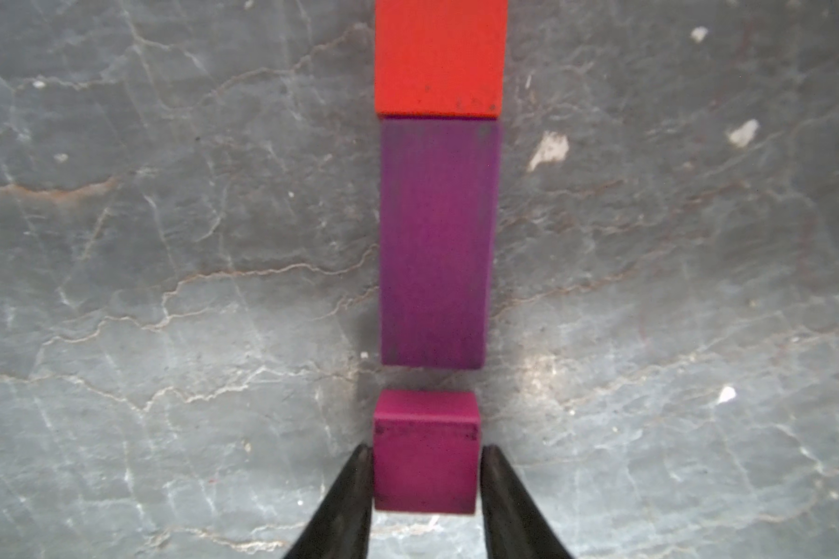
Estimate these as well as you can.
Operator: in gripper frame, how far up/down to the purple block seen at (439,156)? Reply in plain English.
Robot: The up/down offset of the purple block seen at (439,156) from the tool axis, in the gripper's frame, is 8 cm up.
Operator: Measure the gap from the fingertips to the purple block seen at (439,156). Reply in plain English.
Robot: Distance from the claw tips to the purple block seen at (439,156) is estimated at 8 cm.
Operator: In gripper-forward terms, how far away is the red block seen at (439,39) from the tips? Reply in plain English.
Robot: Along the gripper's pointing direction, the red block seen at (439,39) lies ahead of the fingertips by 2 cm.
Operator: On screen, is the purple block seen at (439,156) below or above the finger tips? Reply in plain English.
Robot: The purple block seen at (439,156) appears above the finger tips in the picture.
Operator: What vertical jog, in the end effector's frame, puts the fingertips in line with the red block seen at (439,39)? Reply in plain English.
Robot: The up/down move of the end effector in its own frame that lines it up with the red block seen at (439,39) is 10 cm up.
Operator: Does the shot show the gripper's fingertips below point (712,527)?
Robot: No.
